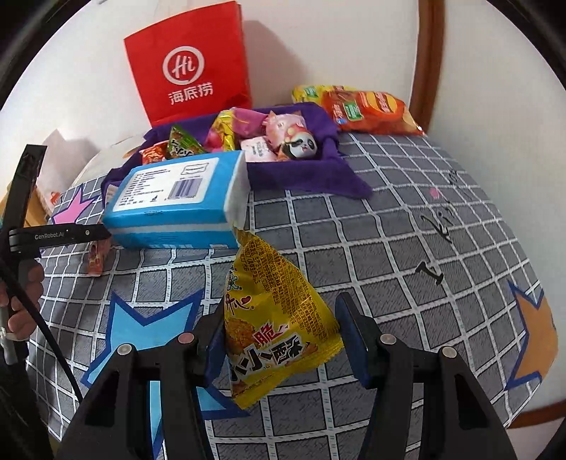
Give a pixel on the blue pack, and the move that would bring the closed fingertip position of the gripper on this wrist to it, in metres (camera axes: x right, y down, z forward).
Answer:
(177, 198), offset (-0.097, -0.073, 0.040)

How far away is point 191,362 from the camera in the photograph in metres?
0.065

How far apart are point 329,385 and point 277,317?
8.2 cm

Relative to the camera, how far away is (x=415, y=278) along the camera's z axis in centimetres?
17.2

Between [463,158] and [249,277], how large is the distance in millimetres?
592

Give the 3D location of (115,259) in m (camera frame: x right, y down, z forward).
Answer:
(-0.208, 0.022, 0.201)

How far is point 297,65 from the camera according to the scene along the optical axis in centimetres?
40.3

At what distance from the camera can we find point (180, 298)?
174 millimetres

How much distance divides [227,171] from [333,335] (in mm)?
159

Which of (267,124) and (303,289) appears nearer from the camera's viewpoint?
(303,289)

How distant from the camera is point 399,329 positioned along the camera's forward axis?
0.144m

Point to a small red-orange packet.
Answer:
(94,257)

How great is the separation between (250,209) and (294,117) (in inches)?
5.09

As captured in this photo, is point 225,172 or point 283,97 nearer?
point 225,172

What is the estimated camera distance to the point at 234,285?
93 mm

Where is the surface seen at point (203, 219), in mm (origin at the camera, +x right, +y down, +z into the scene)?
(-70, -17, 171)

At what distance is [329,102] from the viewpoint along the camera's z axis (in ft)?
1.104

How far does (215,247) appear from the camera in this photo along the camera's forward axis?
0.202m

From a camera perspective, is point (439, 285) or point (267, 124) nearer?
point (439, 285)
